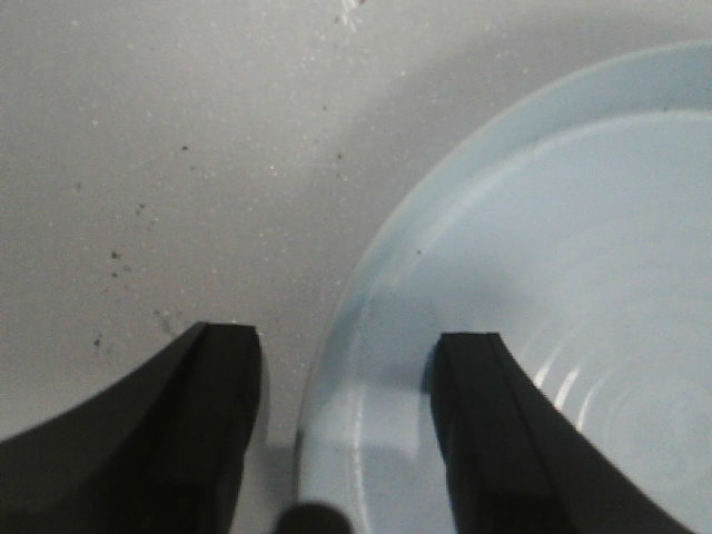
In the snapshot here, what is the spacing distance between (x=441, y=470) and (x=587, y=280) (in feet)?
0.184

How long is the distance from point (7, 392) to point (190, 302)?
0.045 m

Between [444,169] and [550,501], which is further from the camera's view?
[444,169]

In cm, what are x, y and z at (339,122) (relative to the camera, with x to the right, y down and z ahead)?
(-0.4, -2.7, 12.4)

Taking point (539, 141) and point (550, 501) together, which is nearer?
point (550, 501)

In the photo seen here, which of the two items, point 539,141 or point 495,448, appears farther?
point 539,141

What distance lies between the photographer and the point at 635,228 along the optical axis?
0.128m

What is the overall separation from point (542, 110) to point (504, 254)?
0.034 meters

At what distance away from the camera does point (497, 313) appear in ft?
0.418

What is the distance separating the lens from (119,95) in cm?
12.1

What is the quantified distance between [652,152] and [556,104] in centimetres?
2.6

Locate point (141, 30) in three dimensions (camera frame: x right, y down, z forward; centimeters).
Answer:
(-4.7, -4.6, 12.0)

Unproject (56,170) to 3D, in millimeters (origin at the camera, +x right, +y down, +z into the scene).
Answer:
(-66, -16, 121)

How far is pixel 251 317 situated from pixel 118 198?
1.56 inches

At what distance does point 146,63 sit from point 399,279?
0.074 meters

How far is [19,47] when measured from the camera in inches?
4.67

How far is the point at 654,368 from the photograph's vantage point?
13.1 centimetres

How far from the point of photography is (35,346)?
12.2 centimetres

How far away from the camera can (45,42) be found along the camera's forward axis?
0.119 m

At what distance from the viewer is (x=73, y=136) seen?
120mm

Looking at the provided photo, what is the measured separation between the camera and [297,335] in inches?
4.98
